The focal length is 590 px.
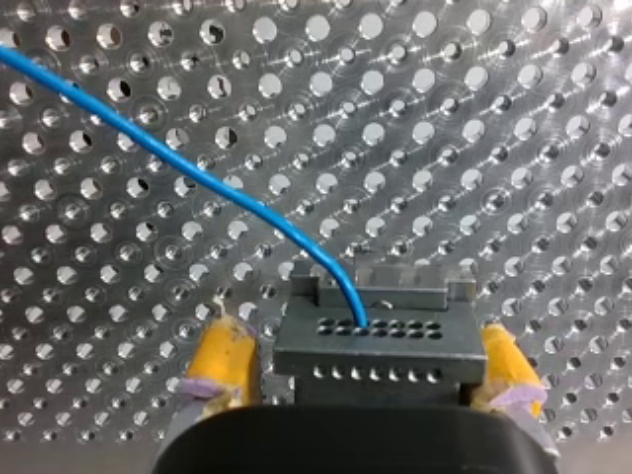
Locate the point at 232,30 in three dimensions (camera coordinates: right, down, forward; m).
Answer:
(-0.031, -0.076, 0.225)

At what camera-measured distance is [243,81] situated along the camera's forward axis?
232 mm

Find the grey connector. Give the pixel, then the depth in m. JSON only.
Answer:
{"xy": [378, 342], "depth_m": 0.131}

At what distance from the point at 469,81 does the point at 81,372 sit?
0.717 ft

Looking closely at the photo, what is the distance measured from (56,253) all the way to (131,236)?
0.116ft

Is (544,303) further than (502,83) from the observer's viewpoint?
Yes

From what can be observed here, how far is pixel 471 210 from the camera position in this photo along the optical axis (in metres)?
0.242

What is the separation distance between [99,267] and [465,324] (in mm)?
184

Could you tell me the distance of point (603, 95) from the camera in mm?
221

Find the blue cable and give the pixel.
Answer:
(178,160)

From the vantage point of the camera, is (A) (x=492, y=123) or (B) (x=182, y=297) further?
(B) (x=182, y=297)

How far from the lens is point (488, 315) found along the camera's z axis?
10.19 inches

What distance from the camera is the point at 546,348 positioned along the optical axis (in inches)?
10.38

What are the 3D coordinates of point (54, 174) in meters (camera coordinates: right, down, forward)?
(-0.107, -0.025, 0.252)

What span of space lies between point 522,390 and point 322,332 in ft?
0.148

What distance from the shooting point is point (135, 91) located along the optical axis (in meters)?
0.237

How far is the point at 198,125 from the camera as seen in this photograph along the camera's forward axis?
0.239 meters

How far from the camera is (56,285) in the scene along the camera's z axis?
0.894ft

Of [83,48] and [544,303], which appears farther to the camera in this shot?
[544,303]
